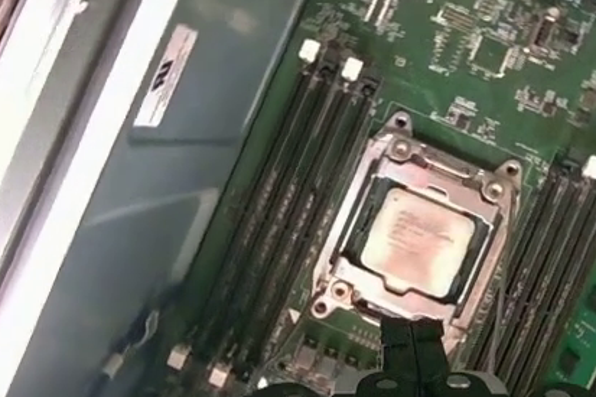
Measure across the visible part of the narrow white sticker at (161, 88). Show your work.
Physical size ≈ 3.0 cm
Endpoints: (145, 126), (188, 28)
Apparent size = √((188 − 145)² + (126 − 28)²) = 107 px
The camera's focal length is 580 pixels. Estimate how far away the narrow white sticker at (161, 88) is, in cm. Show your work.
Distance = focal length × physical size ÷ apparent size = 580 × 3.0 ÷ 107 = 16.3 cm
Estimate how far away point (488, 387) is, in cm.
11.1
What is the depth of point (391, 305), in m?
0.257
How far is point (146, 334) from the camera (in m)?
0.243
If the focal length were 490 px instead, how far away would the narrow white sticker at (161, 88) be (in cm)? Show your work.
Distance = focal length × physical size ÷ apparent size = 490 × 3.0 ÷ 107 = 13.7 cm
